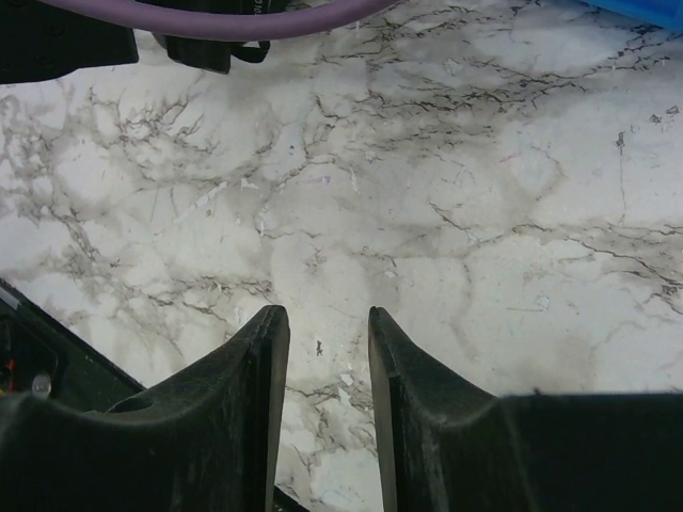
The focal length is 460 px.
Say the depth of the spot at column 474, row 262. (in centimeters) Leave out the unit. 24.5
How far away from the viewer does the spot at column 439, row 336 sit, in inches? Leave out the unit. 9.8
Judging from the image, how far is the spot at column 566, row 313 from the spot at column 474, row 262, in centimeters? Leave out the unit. 5.1
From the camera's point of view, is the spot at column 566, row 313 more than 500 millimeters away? Nope
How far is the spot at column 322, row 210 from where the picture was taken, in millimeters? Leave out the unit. 297
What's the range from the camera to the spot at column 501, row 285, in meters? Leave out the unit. 0.236
